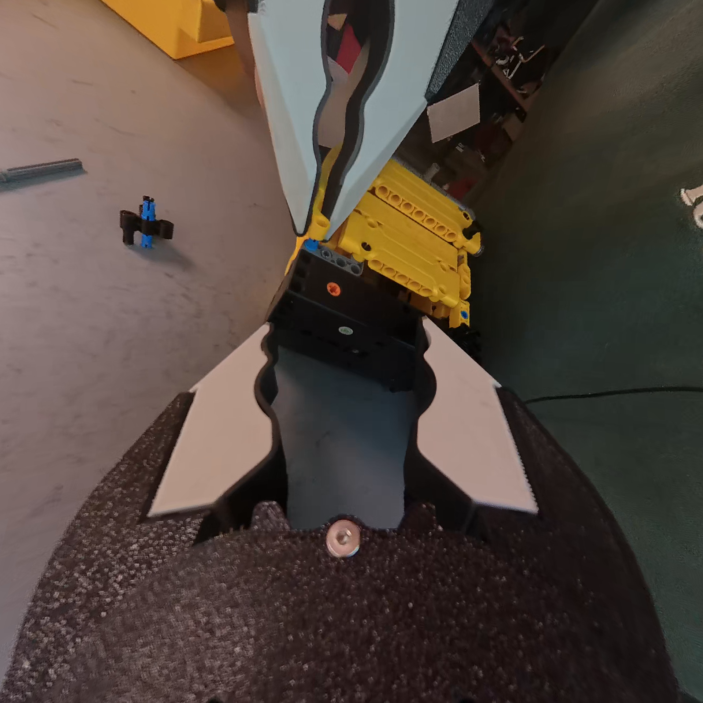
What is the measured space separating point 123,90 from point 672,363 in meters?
0.360

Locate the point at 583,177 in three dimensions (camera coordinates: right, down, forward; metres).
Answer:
(0.132, -0.099, 0.167)

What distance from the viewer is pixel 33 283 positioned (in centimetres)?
12.8

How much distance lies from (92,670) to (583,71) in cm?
30.8

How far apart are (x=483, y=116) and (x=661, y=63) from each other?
12.915ft

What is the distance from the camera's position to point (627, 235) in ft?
0.482

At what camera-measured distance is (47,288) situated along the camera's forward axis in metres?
0.130

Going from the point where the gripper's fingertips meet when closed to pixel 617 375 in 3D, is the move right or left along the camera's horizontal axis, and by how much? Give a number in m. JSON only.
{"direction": "right", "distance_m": 0.132}

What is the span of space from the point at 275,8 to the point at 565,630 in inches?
6.10

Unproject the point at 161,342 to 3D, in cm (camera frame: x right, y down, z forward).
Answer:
(-9.5, -0.4, 14.7)

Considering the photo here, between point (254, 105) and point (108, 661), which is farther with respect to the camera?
point (254, 105)

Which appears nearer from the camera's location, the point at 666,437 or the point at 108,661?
the point at 108,661

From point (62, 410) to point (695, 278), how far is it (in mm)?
268

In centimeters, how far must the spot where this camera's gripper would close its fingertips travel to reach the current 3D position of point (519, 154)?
18.9

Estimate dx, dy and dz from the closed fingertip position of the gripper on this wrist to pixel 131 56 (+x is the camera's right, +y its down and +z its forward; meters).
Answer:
(-0.166, -0.209, 0.070)

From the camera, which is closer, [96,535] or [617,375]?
[96,535]

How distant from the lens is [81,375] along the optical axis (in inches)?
4.87

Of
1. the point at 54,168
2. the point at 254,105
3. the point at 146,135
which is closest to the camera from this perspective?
the point at 54,168

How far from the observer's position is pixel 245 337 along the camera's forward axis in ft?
0.572

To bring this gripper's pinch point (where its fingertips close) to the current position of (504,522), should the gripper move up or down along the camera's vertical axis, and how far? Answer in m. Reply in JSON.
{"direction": "down", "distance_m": 0.048}

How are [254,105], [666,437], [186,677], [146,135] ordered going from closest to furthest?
[186,677], [666,437], [146,135], [254,105]

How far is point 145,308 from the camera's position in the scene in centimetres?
15.0

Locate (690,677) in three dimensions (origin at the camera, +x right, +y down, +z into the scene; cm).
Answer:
(14.2, 13.6, 12.3)

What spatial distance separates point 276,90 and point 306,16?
0.020 metres

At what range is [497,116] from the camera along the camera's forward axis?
3090mm

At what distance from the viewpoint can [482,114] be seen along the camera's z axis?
3065mm

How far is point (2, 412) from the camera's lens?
0.106 m
